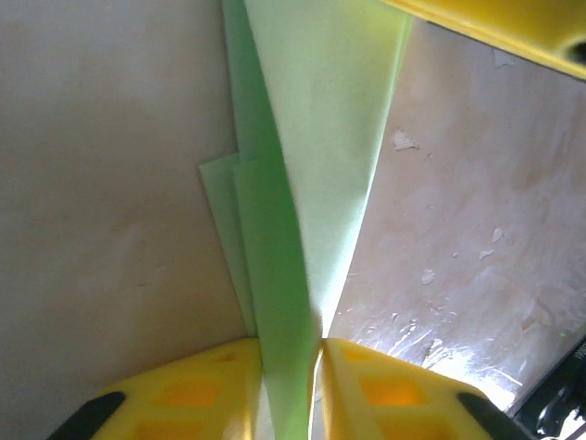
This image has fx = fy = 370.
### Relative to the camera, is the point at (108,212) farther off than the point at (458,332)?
no

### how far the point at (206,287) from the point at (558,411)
Straight line: 33.7 centimetres.

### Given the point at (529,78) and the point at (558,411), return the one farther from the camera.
I'd go with the point at (558,411).

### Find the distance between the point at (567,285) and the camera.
Looks like 23.9 centimetres.

